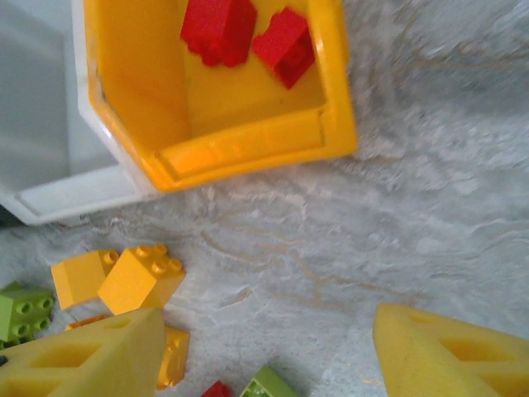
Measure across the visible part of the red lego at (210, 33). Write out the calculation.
Real size ≈ 4.7 cm
Endpoints: (181, 33), (253, 33)
Apparent size = 253 − 181 = 72 px
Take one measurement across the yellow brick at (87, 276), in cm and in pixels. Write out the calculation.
Real size ≈ 3.1 cm
Endpoints: (81, 255), (94, 297)
Apparent size = √((94 − 81)² + (297 − 255)²) = 44 px
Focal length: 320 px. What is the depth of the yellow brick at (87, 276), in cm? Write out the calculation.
Distance = focal length × real size ÷ apparent size = 320 × 3.1 ÷ 44 = 22.5 cm
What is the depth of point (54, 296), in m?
0.263
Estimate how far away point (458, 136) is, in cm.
17.3
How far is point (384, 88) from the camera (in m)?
0.189
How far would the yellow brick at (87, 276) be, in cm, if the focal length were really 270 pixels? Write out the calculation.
Distance = focal length × real size ÷ apparent size = 270 × 3.1 ÷ 44 = 19.0 cm
